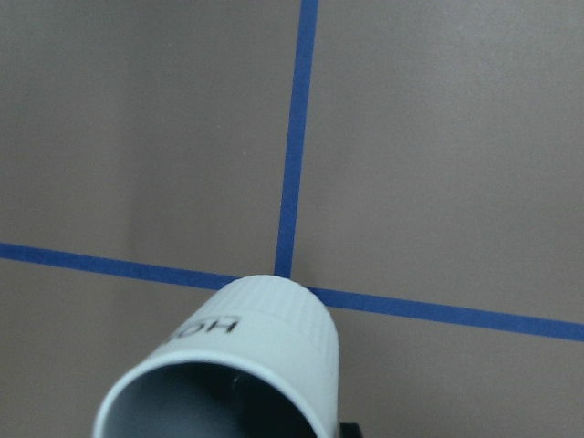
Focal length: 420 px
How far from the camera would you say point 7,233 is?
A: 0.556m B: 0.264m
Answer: B
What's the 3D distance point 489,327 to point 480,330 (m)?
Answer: 0.005m.
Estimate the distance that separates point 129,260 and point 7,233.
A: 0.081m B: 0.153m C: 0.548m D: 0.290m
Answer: A
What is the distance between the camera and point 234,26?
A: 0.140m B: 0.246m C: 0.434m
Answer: B
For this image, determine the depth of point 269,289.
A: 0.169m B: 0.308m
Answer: A
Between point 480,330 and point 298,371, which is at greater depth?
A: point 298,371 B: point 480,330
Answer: B
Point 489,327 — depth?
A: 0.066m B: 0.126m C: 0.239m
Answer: C
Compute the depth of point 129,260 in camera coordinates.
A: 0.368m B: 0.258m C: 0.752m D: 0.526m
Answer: B
